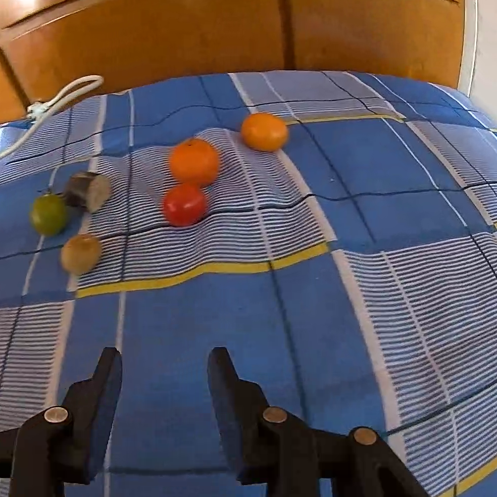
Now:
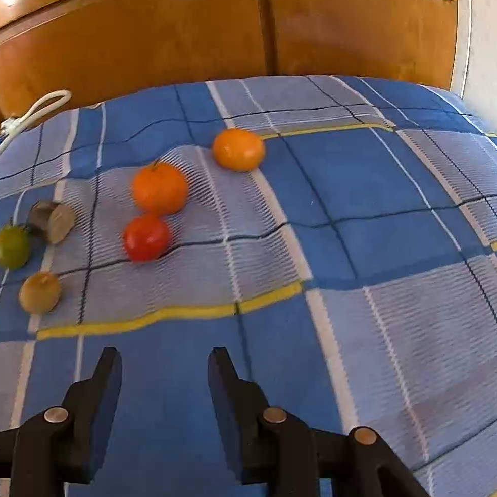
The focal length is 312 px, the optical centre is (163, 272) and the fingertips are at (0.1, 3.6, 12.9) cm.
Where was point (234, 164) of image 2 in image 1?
[260, 144]
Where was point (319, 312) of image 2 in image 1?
[344, 268]
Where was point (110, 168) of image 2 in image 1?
[142, 147]
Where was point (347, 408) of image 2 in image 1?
[375, 350]
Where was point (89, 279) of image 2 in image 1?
[128, 243]
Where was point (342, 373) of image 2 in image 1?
[369, 320]
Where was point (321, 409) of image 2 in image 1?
[353, 350]
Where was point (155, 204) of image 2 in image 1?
[191, 175]
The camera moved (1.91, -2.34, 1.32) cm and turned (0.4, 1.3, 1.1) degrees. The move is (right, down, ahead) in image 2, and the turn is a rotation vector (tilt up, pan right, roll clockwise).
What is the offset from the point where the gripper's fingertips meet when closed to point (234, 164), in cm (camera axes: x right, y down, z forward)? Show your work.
In image 1: (260, 144)
Lens distortion: too large to triangulate
Estimated depth ≈ 21.9 cm
Right of the camera ≈ 5.3 cm
Down from the camera ≈ -8.1 cm
Offset = (right, down, depth) - fingertips = (5.3, -8.1, 21.9) - (0.1, 3.6, 12.9) = (5.2, -11.7, 9.0) cm
Would the fingertips close on that exact spot? no
